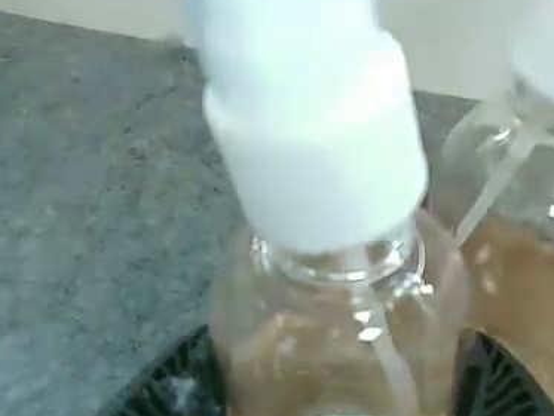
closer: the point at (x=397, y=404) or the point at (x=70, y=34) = the point at (x=397, y=404)
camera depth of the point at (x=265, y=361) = 11.1 cm
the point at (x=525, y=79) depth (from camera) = 10.5 cm
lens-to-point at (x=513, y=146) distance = 11.6 cm
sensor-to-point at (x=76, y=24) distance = 34.9 cm
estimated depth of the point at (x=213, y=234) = 23.7 cm
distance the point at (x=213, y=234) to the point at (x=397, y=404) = 13.3 cm
